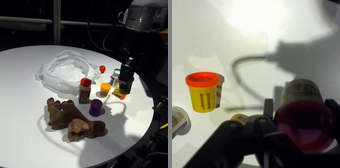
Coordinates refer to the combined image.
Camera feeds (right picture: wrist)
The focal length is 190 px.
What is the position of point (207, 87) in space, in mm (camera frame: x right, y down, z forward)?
(-74, 5, 293)

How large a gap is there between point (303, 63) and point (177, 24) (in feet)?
0.70

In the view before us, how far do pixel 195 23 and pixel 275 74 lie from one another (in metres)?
0.15

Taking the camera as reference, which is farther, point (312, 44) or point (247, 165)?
point (247, 165)

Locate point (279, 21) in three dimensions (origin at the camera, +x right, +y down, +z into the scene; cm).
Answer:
(3.7, -9.7, 29.2)

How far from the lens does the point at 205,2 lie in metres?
0.30

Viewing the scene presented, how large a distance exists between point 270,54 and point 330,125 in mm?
189

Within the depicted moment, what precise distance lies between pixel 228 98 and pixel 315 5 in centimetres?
20.9

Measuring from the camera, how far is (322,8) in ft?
0.91

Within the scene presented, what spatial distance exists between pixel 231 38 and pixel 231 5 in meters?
0.05

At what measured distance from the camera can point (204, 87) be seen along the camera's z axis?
0.952ft

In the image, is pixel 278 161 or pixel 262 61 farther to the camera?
pixel 262 61

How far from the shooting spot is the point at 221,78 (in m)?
0.33

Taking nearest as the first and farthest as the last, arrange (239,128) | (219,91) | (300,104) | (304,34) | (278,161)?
(278,161), (239,128), (300,104), (304,34), (219,91)

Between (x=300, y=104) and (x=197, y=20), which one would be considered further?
(x=197, y=20)

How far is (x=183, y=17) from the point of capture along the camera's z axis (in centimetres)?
31.1

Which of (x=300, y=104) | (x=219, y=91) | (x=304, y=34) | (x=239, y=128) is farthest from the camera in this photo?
(x=219, y=91)

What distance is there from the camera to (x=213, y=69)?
1.080 ft

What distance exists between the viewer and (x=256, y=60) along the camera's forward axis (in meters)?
0.31

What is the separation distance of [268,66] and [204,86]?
0.349 feet

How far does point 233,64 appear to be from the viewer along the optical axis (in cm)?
32.1

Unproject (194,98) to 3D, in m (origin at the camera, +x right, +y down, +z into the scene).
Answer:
(-0.097, 0.022, 0.302)

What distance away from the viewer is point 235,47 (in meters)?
0.31
